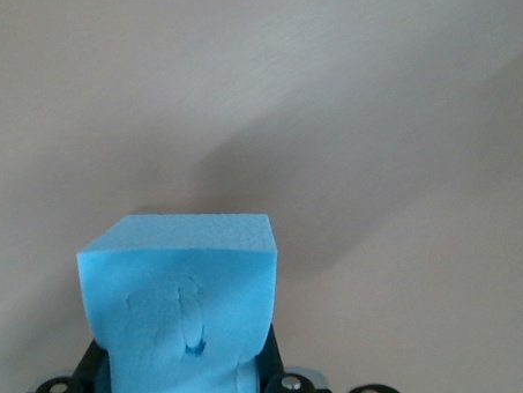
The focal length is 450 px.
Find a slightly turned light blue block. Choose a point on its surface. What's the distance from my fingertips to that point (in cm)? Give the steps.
Where the fingertips would meet: at (185, 344), depth ≈ 16.4 cm
Slightly turned light blue block: at (178, 287), depth ≈ 12.5 cm
Forward = object depth - fingertip depth = 12.5 - 16.4 = -3.9 cm
Right of the fingertips ≈ 0.0 cm
Down from the fingertips ≈ -3.0 cm
Total distance = sqrt(forward^2 + right^2 + down^2) = sqrt((-3.9)^2 + 0.0^2 + (-3.0)^2) = 4.9 cm
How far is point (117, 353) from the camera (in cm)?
13.0
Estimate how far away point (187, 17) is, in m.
0.218
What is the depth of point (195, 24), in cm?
21.9
